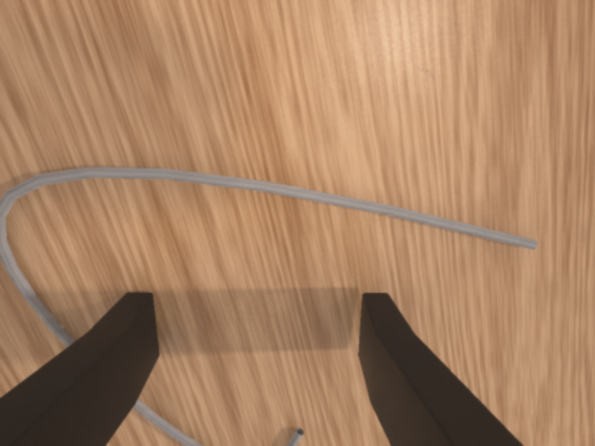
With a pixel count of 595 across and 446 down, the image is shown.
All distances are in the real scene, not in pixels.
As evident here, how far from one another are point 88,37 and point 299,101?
0.185ft

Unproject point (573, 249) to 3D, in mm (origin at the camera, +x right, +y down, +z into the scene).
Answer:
(90, 9, 134)

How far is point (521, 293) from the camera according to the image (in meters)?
0.14

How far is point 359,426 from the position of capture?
0.15 m

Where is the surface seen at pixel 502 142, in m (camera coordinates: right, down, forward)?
(0.060, -0.024, 0.120)

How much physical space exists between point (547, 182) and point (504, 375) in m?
0.07

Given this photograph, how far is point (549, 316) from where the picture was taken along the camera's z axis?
14.2 centimetres

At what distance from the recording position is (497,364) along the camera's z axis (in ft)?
0.48

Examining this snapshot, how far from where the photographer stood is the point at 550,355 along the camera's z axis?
0.485 ft

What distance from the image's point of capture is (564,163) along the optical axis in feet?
0.41

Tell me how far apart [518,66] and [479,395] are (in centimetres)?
11.4

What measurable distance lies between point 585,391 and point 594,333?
2.6 cm

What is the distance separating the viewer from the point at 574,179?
0.411ft

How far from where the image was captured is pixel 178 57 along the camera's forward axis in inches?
4.25

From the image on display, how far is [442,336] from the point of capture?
0.467 ft

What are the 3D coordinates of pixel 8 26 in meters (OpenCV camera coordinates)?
(-0.073, -0.050, 0.103)
